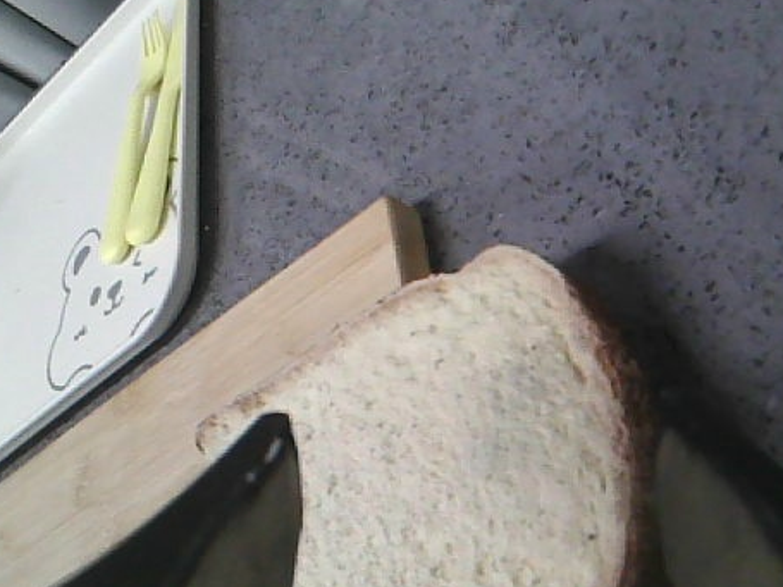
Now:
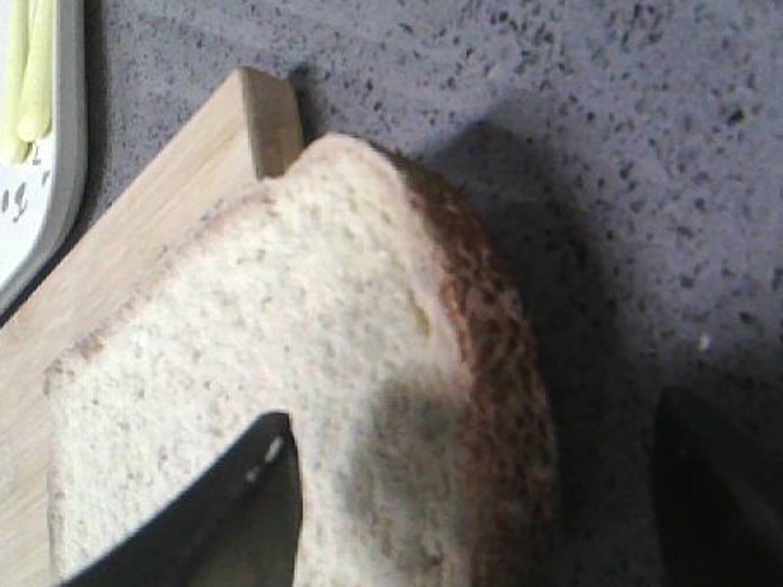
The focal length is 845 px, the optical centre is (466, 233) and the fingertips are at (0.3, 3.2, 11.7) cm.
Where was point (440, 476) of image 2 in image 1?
[596, 478]
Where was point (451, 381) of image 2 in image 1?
[606, 411]
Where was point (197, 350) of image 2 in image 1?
[369, 400]
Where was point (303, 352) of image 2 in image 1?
[474, 397]
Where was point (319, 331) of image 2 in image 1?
[489, 382]
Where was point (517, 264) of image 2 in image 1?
[631, 344]
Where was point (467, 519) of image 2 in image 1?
[621, 503]
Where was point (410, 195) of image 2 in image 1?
[568, 287]
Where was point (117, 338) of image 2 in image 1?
[284, 394]
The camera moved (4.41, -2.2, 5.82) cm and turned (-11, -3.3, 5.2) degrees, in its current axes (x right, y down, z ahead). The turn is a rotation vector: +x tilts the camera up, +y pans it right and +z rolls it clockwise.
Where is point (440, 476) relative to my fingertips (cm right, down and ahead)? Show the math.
In image 1: (596, 478)
Lens distortion: small
Corrected for the turn = (596, 478) rotated by (11, 3.3, -5.2) degrees = (655, 297)
Shift in x = 655 - 440 = 215 px
Pixels from centre = 655 - 466 = 189 px
Depth = (focal length × move right - pixels from centre × move ahead) / shift = (845 × 4.41 - 189 × 5.82) / 215 = (3726.45 - 1099.98) / 215 = 2626.47 / 215 = 12.2 cm
Right of the camera = (x - centre x) × depth / focal length = (440 - 466) × 12.2 / 845 = -0.4 cm
Down from the camera = (y - centre y) × depth / focal length = (476 - 233) × 12.2 / 845 = 3.5 cm
From the fingertips = (right, down, depth) - fingertips = (-0.4, 3.5, 12.2) - (0.3, 3.2, 11.7) = (-0.7, 0.3, 0.5) cm
If I closed now, would that point be between the fingertips? yes
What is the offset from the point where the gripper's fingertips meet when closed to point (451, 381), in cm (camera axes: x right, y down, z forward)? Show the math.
In image 1: (606, 411)
Lens distortion: small
Corrected for the turn = (606, 411) rotated by (11, 3.3, -5.2) degrees = (661, 232)
Shift in x = 661 - 451 = 210 px
Pixels from centre = 661 - 466 = 195 px
Depth = (focal length × move right - pixels from centre × move ahead) / shift = (845 × 4.41 - 195 × 5.82) / 210 = (3726.45 - 1134.9) / 210 = 2591.55 / 210 = 12.3 cm
Right of the camera = (x - centre x) × depth / focal length = (451 - 466) × 12.3 / 845 = -0.2 cm
Down from the camera = (y - centre y) × depth / focal length = (381 - 233) × 12.3 / 845 = 2.2 cm
From the fingertips = (right, down, depth) - fingertips = (-0.2, 2.2, 12.3) - (0.3, 3.2, 11.7) = (-0.5, -1.0, 0.6) cm
If I closed now, would that point be between the fingertips? maybe
